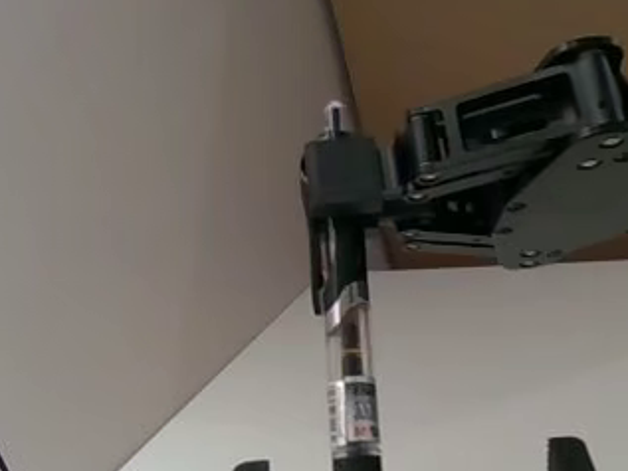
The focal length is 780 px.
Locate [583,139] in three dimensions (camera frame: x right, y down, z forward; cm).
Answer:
(6.0, -2.1, 16.8)

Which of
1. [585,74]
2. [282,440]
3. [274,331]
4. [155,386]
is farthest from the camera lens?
[274,331]

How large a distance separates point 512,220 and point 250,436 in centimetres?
47.1

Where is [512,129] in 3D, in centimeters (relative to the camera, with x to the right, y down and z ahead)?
(4.7, -2.5, 18.1)

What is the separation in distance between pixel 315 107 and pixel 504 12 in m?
0.241

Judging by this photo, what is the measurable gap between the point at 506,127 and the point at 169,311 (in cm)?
55.0

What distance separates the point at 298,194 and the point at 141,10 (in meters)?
0.277

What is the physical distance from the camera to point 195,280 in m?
0.724

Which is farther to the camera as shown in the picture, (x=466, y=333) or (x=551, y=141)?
(x=466, y=333)

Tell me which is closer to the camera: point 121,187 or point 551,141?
point 551,141

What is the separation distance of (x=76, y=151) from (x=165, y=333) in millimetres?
176

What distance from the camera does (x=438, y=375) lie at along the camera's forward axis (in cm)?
65.1

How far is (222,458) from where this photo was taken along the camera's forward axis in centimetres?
61.2

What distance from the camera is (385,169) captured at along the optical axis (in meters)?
0.201

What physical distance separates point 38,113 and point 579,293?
0.498m

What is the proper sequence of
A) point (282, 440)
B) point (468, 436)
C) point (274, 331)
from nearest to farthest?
point (468, 436) < point (282, 440) < point (274, 331)

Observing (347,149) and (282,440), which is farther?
(282,440)

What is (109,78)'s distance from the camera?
645 mm

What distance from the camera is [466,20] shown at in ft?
2.693

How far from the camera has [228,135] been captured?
772 mm

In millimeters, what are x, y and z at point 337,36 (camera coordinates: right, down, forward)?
(30, -244, 952)

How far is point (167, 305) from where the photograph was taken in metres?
0.693

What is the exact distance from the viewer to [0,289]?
0.557 meters
